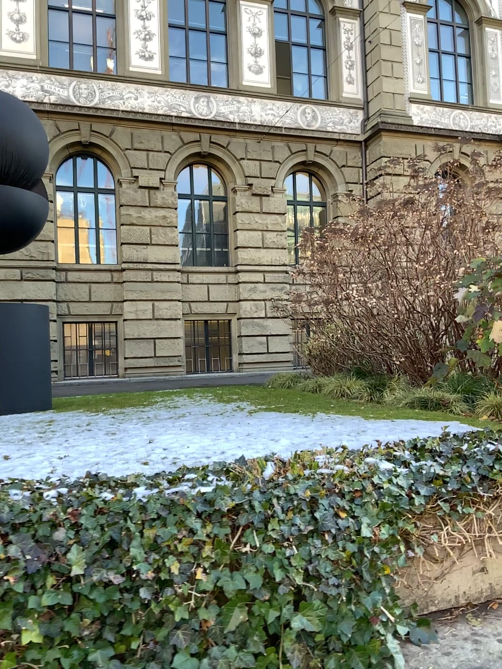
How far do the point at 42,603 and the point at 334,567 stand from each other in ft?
2.97

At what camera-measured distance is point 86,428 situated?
458cm

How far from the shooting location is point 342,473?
7.18 ft

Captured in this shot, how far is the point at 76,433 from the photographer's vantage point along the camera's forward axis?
4281mm

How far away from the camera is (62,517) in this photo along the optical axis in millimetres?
1739

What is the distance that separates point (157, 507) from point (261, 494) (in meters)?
0.38

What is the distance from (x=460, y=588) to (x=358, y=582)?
668 millimetres

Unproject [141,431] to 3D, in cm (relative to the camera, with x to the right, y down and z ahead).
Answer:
(-84, 80, 427)

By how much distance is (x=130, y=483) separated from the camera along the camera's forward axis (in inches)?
79.5

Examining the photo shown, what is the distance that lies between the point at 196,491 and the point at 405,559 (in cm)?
84

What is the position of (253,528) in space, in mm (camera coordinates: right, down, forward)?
(12, 671, 1853)

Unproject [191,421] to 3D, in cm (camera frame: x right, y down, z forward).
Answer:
(-52, 82, 484)

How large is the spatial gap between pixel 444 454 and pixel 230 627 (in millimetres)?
1217

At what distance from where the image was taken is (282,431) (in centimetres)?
414

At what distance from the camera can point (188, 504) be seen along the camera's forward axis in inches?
75.3

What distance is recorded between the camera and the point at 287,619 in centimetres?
172

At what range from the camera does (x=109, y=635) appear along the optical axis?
164cm
